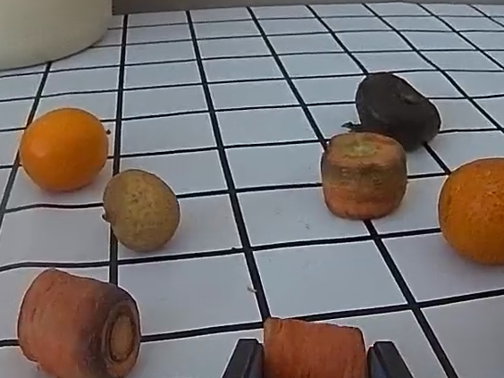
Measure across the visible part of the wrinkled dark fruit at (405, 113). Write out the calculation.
Physical size ≈ 4.2 cm
Opposite edges: (356, 95), (440, 127)
Size in pixels = √((440 − 356)² + (127 − 95)²) = 90 px
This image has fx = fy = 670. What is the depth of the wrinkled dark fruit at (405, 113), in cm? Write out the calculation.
Distance from the camera = focal length × physical size ÷ size in pixels = 670 × 4.2 ÷ 90 = 31.3 cm
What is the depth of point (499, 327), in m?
0.207
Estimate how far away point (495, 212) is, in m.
0.219
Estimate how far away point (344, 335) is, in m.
0.149
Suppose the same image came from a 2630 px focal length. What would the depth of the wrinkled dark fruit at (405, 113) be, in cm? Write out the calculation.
Distance from the camera = focal length × physical size ÷ size in pixels = 2630 × 4.2 ÷ 90 = 122.7 cm
